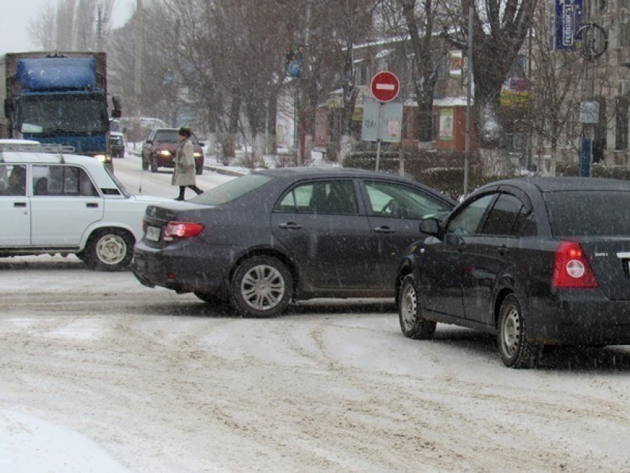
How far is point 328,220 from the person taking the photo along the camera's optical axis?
41.0ft

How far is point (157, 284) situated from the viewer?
480 inches

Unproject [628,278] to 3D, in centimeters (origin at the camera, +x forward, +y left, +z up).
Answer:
(875, -219, -29)

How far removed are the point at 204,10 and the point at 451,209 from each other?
46.5 metres

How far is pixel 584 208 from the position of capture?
9203 mm

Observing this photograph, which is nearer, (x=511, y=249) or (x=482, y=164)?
(x=511, y=249)

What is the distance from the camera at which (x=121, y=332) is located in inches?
430

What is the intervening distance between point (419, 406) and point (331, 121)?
56365 millimetres

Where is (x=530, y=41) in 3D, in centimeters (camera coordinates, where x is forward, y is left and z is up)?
(3148, -539, 488)

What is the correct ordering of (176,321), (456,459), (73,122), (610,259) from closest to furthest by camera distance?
1. (456,459)
2. (610,259)
3. (176,321)
4. (73,122)

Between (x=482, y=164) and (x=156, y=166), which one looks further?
(x=156, y=166)

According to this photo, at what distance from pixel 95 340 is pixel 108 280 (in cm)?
520

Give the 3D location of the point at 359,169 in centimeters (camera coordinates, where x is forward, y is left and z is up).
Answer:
(1317, -46, 70)

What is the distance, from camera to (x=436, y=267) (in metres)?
10.5

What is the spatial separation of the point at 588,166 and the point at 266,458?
16.8 metres

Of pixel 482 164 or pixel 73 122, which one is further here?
pixel 482 164

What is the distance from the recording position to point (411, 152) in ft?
148

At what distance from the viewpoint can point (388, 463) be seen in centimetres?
619

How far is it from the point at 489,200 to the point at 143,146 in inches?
1699

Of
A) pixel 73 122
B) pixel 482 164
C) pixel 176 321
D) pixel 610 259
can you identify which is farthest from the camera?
pixel 482 164

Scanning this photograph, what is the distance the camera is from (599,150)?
162 feet

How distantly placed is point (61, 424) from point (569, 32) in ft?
80.3

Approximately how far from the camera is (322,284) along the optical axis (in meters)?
12.4
